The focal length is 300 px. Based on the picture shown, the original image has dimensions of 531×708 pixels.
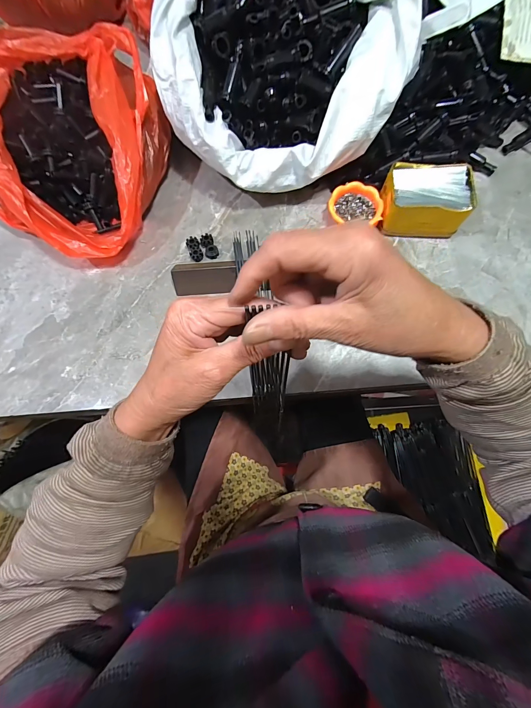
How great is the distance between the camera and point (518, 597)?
0.18 metres

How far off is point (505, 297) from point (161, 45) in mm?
567

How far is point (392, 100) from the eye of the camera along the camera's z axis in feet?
1.30

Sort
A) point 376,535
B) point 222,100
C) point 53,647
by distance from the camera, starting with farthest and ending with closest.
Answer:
1. point 222,100
2. point 376,535
3. point 53,647

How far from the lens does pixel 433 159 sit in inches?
18.41

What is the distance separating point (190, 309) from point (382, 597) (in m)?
0.25

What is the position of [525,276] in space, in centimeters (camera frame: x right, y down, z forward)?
(37.9, -11.3, 44.3)

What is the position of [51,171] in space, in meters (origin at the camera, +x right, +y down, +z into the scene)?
(-0.305, -0.260, 0.432)

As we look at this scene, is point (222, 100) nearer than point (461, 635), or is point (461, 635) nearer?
point (461, 635)

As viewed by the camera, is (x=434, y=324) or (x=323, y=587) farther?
(x=323, y=587)

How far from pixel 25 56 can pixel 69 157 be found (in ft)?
0.47

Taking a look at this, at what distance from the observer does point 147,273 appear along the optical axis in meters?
0.45

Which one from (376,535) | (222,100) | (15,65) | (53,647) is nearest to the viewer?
(53,647)

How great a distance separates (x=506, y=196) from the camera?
483 mm

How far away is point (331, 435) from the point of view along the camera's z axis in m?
0.58

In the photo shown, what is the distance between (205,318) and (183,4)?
1.425 ft

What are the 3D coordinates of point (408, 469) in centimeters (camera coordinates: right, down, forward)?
(48.7, 39.4, 103.5)

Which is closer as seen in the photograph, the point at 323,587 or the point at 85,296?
the point at 323,587

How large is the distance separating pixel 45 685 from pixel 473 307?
358mm

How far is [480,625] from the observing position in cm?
18.3

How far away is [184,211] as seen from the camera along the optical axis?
482mm

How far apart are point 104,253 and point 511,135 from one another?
2.260 feet

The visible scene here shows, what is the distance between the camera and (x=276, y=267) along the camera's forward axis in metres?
0.17
